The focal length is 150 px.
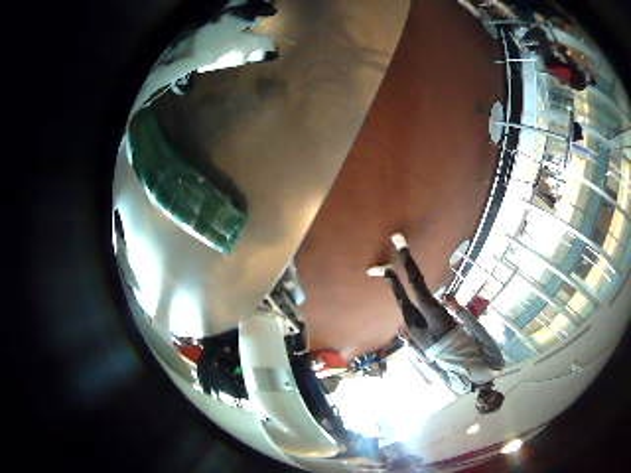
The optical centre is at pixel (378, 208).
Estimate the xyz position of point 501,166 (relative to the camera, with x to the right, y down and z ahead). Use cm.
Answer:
(191.7, -65.1, 182.8)

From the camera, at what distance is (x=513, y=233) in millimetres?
2289

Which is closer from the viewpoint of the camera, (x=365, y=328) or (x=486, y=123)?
(x=486, y=123)

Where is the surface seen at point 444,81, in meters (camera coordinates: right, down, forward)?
(0.554, -1.066, 0.928)

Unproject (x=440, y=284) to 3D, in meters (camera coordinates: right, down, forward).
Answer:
(1.365, 1.689, 2.890)

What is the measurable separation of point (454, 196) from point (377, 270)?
3.970 feet

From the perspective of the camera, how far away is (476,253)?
2.542 m

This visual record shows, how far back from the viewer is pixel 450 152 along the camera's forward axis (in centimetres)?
129.8

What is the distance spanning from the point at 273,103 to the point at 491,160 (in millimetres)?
2579

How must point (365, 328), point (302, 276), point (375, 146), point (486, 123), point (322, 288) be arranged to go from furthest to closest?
point (365, 328) → point (486, 123) → point (322, 288) → point (302, 276) → point (375, 146)

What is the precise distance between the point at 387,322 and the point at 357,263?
6.600 ft

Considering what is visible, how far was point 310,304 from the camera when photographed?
47.96 inches

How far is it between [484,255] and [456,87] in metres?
3.497

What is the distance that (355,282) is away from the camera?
139.7 cm

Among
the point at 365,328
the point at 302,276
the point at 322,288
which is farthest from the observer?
the point at 365,328

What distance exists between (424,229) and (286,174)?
5.355ft

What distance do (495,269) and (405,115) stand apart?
4.068 metres

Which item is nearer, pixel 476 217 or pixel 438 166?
pixel 438 166

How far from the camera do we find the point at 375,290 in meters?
1.641

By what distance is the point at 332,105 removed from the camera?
3.08 inches

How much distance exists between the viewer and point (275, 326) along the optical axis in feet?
0.653

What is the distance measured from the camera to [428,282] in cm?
240.8
